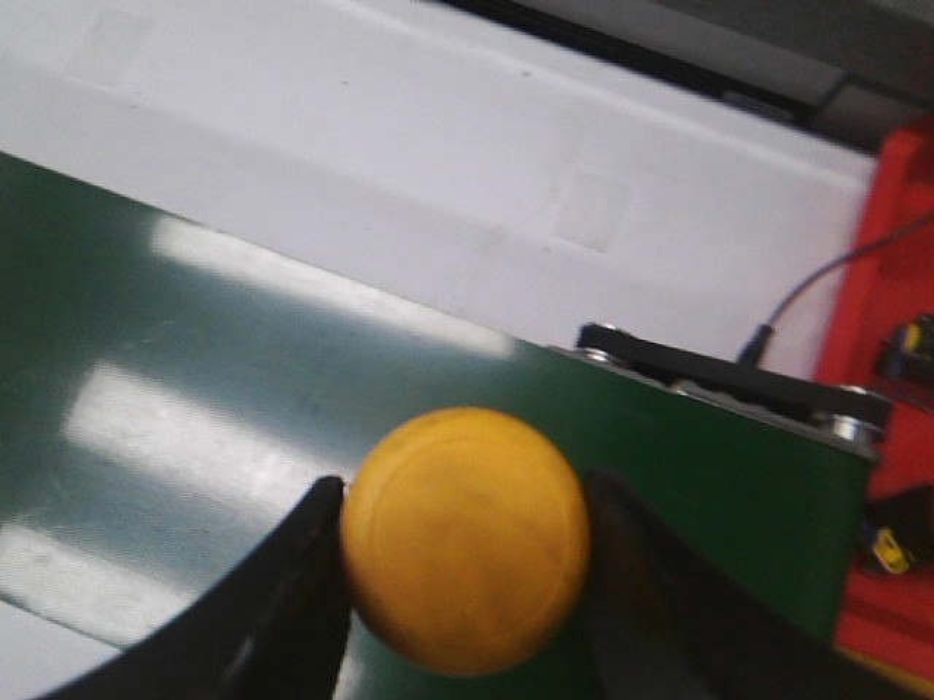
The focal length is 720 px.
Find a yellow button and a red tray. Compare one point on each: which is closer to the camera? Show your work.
Yellow button: at (464, 533), depth: about 9.8 cm
Red tray: at (886, 619), depth: about 29.4 cm
Depths: 9.8 < 29.4
Answer: yellow button
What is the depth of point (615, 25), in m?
0.39
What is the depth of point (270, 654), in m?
0.07
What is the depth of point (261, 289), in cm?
27.8
